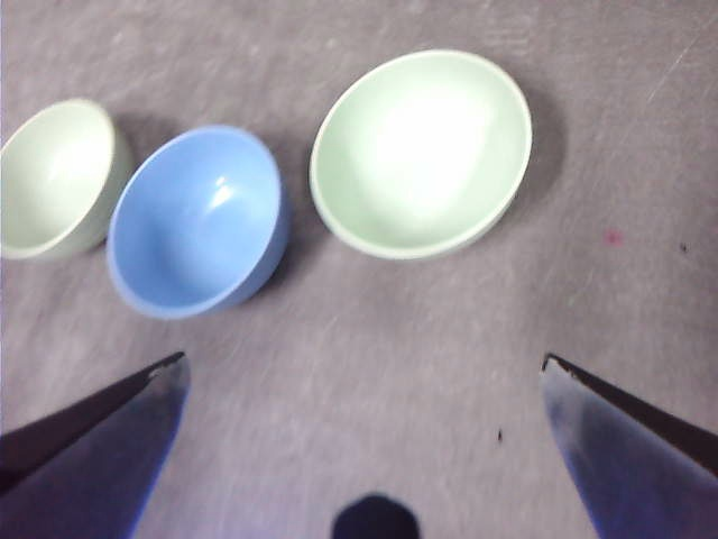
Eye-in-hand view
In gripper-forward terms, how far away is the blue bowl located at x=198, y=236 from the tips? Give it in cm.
Something like 27.1 cm.
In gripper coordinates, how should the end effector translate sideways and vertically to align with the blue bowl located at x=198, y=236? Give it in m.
The sideways and vertical offset from the gripper's axis to the blue bowl located at x=198, y=236 is 0.135 m left and 0.050 m down.
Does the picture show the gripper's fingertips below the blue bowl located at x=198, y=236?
Yes.
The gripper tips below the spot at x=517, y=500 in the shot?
No.
